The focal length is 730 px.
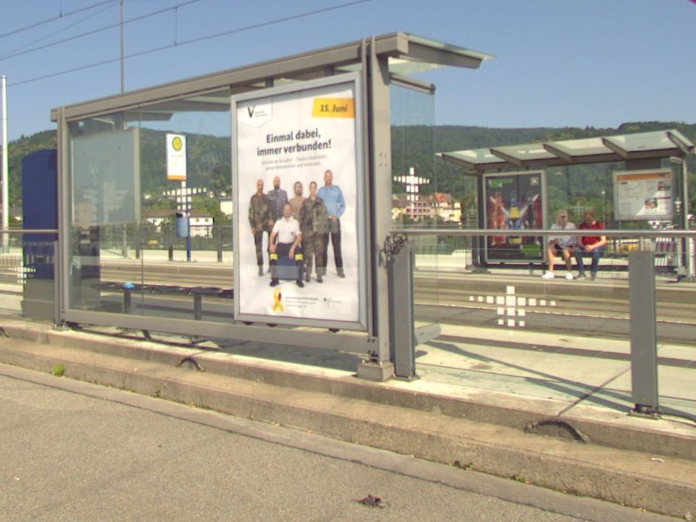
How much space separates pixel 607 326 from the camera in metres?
9.28

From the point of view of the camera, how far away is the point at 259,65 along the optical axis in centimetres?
573

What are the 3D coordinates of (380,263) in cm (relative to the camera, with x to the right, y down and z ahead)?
(21, 1, 517)

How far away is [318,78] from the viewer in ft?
17.6

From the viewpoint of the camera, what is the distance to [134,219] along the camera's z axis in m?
6.62

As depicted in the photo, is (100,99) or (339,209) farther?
(100,99)

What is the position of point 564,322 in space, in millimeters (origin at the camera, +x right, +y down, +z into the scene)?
(2590, 717, 9465)

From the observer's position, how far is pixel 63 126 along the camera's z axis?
7.15 meters

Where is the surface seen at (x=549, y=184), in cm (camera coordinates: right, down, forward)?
(402, -153, 1543)

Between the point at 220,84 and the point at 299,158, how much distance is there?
3.36 feet

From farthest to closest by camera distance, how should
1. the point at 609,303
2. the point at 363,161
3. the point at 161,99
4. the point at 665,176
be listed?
1. the point at 665,176
2. the point at 609,303
3. the point at 161,99
4. the point at 363,161

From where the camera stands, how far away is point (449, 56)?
5.88 metres

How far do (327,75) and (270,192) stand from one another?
39.0 inches

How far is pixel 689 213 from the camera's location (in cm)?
1407

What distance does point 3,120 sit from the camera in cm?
3767

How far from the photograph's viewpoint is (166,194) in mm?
6263

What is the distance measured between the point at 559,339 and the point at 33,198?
6097mm

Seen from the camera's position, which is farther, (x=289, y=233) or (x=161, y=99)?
(x=161, y=99)

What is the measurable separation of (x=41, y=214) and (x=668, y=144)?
11043 millimetres

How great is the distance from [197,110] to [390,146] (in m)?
3.15

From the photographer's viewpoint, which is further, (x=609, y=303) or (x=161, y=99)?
(x=609, y=303)

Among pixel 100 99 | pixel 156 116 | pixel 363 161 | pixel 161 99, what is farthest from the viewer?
pixel 156 116

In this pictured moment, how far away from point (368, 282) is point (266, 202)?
112 cm
